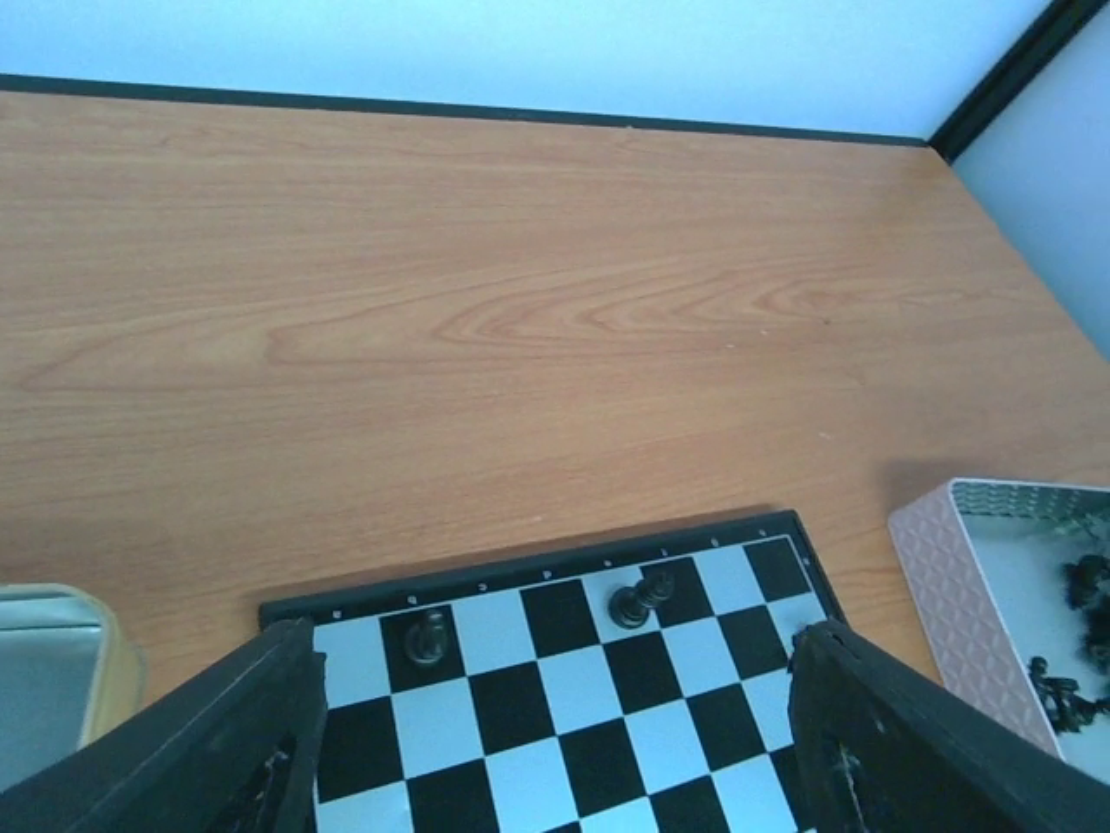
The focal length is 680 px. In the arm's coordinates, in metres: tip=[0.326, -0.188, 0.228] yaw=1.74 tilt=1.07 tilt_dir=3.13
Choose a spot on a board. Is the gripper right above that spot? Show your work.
Board: pixel (573, 731)
Where the gripper would land: (394, 803)
Offset right in the picture ≈ 0.070 m
Offset up in the picture ≈ 0.029 m
Picture right, in the arm's axes = (cos(yaw), sin(yaw)) = (cos(1.74), sin(1.74)) = (-0.168, 0.986)
Picture up, in the arm's axes = (-sin(yaw), cos(yaw)) = (-0.986, -0.168)
Move = offset right × picture right + offset up × picture up = 0.070 × (-0.168, 0.986) + 0.029 × (-0.986, -0.168) = (-0.040, 0.064) m
Target = tip + move = (0.326, -0.188) + (-0.040, 0.064) = (0.286, -0.124) m
Distance to move = √((-0.040)² + 0.064²) = 0.075 m
Lined up (within 0.02 m)? 0.075 ≥ 0.02, so no
